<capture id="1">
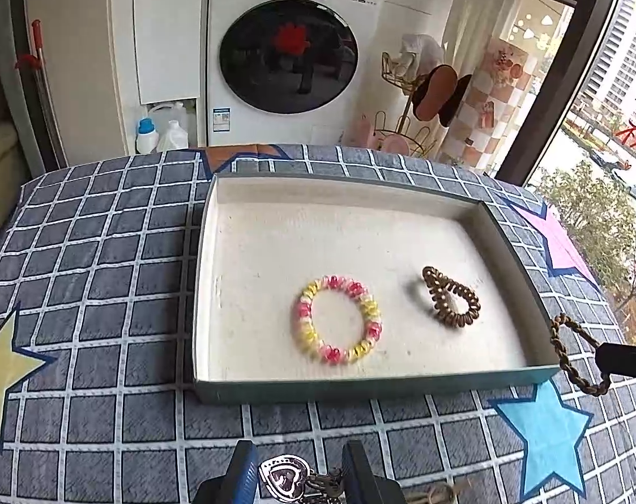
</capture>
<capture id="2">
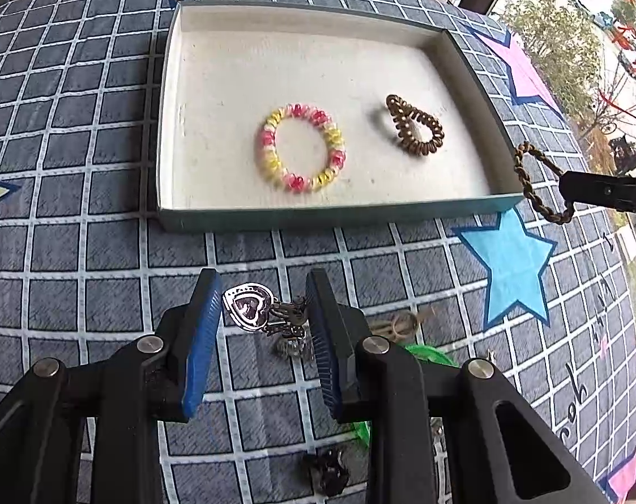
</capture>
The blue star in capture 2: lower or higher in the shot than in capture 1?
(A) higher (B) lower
A
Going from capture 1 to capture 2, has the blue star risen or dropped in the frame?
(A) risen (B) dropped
A
